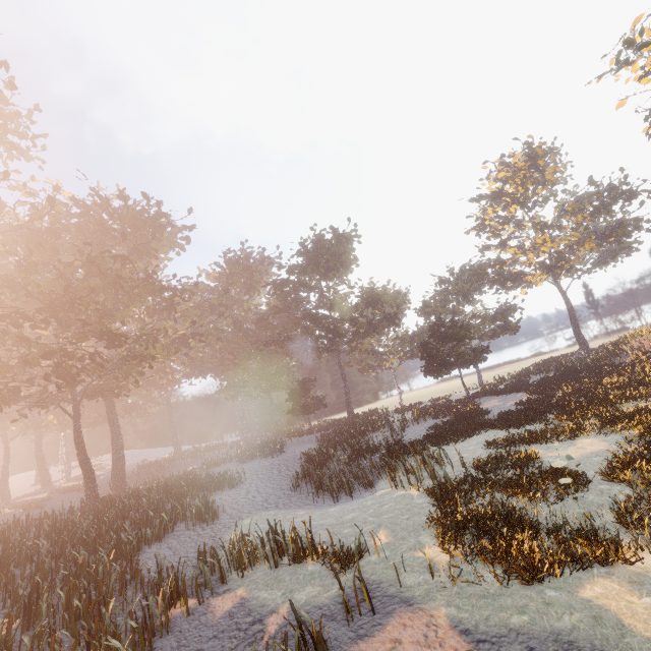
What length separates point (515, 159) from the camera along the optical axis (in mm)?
45812

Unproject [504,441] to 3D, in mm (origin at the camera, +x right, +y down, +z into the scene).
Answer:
(9229, 6021, 16828)

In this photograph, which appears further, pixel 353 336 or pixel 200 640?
pixel 353 336

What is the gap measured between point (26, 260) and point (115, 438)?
68.8ft

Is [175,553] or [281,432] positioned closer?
[175,553]

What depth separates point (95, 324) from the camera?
2802 cm

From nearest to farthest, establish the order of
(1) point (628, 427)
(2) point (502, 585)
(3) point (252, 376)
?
(2) point (502, 585) → (1) point (628, 427) → (3) point (252, 376)

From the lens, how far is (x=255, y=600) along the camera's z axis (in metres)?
9.51

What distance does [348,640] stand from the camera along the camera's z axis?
23.1ft

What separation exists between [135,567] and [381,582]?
32.5 feet

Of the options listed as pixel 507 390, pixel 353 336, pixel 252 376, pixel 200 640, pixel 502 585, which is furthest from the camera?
pixel 252 376

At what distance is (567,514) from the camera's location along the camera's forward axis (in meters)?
9.47

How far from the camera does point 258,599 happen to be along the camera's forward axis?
31.2 ft

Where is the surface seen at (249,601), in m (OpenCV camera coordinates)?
(-2.22, 8.09, 9.54)

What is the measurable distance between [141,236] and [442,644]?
44.1m

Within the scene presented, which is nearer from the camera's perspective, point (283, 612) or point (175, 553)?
point (283, 612)

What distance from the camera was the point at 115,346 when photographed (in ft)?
81.7

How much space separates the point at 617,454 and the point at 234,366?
54.0 metres

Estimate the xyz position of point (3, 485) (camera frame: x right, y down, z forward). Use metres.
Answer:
(-42.59, 21.19, 43.06)

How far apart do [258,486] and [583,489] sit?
67.8ft

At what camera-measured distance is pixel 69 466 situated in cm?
5472

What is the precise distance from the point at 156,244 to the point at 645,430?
46.9 m

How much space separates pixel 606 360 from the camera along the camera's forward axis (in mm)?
33438
